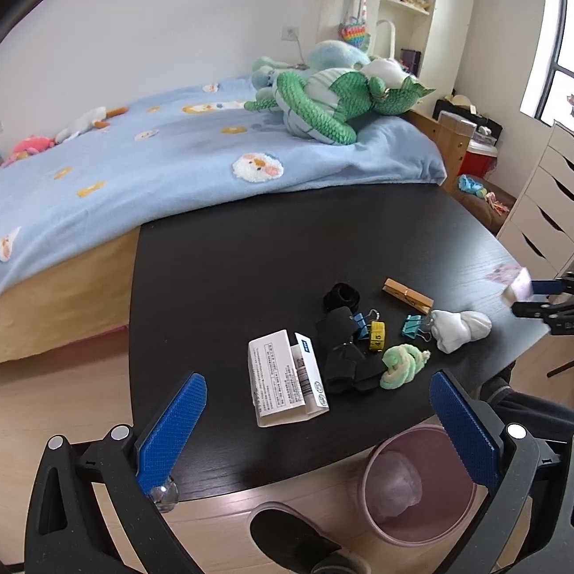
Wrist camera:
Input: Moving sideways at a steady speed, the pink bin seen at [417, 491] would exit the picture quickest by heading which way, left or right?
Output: Right.
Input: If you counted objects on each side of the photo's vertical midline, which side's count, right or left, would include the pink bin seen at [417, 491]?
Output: Right.
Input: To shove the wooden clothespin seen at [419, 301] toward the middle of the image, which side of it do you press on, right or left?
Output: Right.
